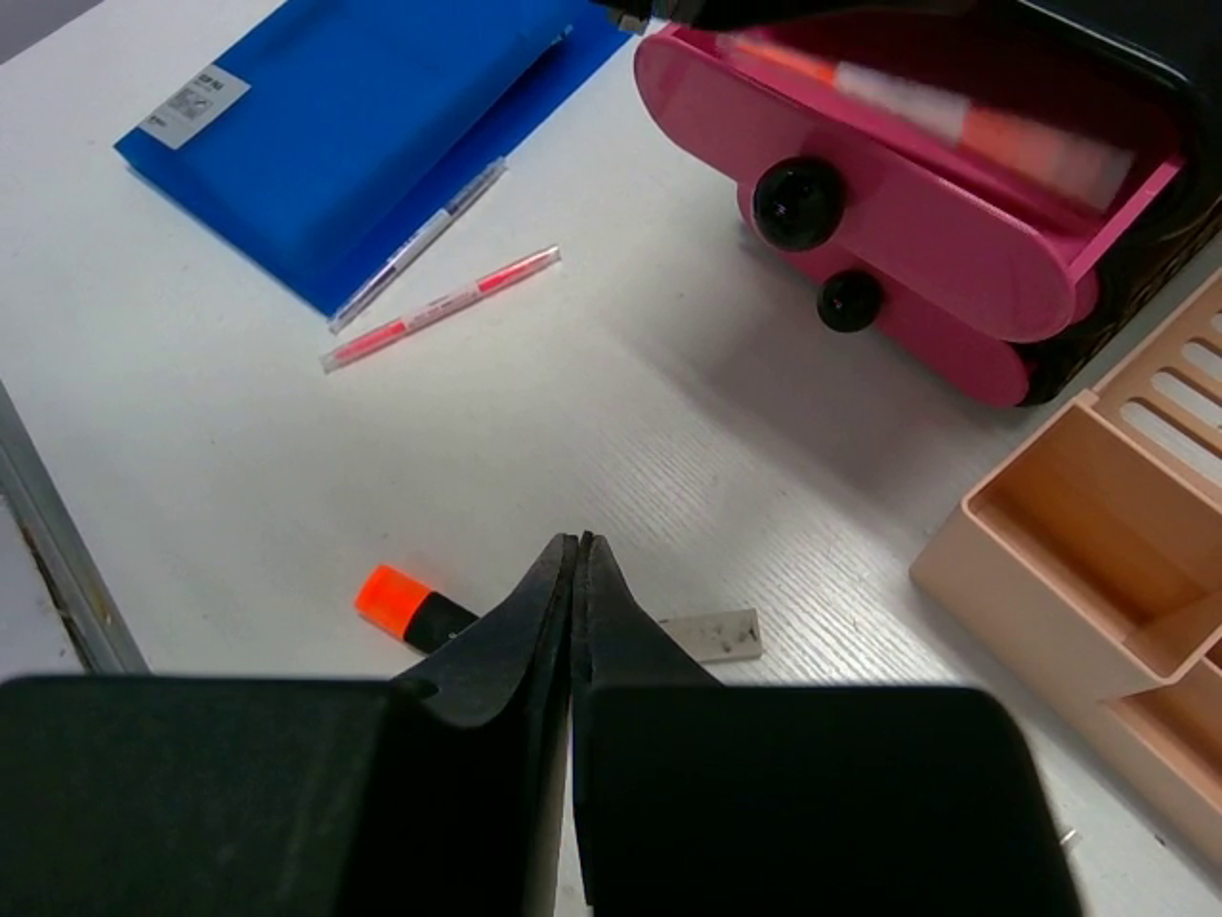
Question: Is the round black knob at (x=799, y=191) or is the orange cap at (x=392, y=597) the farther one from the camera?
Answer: The orange cap.

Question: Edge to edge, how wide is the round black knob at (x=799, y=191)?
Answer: Roughly 2.9cm.

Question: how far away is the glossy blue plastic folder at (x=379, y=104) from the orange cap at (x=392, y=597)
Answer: Roughly 34.0cm.

